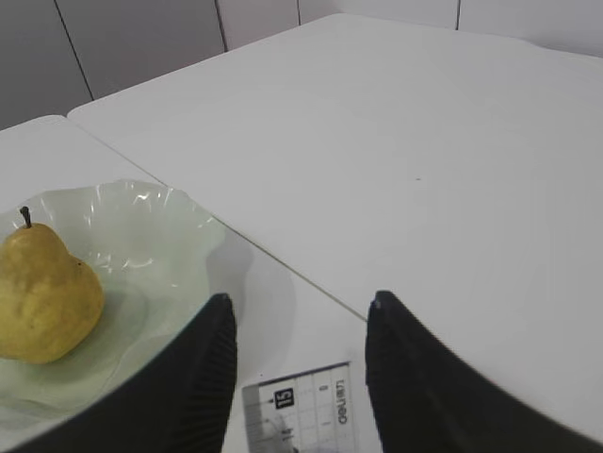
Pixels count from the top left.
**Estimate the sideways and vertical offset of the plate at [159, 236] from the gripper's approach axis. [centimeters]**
Move 10.9 cm to the left and 10.3 cm down.

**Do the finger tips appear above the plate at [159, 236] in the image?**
No.

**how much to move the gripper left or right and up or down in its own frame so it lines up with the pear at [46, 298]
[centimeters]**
The in-plane displacement from the gripper axis to the pear at [46, 298] amounts to 15.5 cm to the left and 9.8 cm down.

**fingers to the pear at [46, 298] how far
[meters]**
approx 0.234 m

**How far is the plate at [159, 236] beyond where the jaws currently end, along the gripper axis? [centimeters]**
23.8 cm or so.

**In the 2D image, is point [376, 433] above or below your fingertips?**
Point [376, 433] appears below the fingertips in the 2D image.

